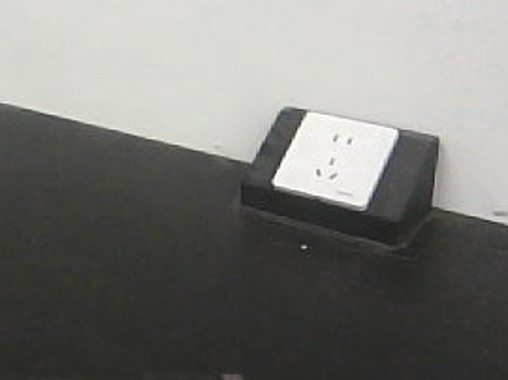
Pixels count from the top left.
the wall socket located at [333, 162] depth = 0.81 m
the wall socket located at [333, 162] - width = 0.09 m
